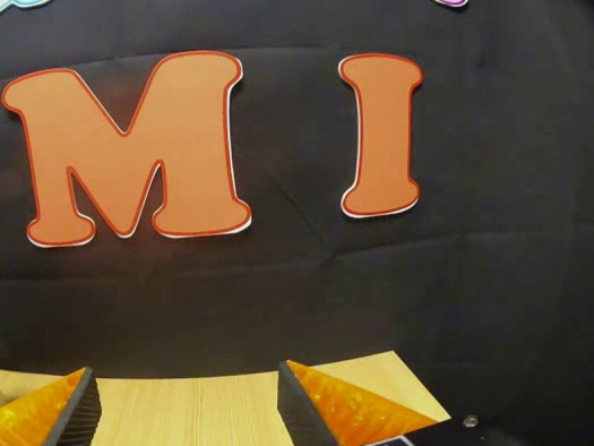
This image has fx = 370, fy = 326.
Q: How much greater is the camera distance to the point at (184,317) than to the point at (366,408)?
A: 476 mm behind.
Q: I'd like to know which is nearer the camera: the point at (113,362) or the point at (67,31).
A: Pretty sure it's the point at (67,31).
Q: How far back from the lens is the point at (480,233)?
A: The depth is 731 mm.
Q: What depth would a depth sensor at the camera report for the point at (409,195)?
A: Roughly 634 mm.
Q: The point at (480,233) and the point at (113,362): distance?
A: Straight line: 812 mm.
